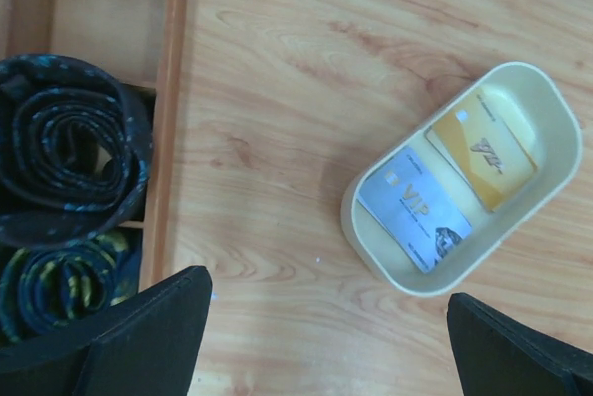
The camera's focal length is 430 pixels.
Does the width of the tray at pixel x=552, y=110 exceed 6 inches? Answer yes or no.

no

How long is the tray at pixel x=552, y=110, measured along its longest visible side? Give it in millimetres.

around 194 millimetres

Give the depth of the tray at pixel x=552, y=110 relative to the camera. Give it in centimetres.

around 33.0 centimetres

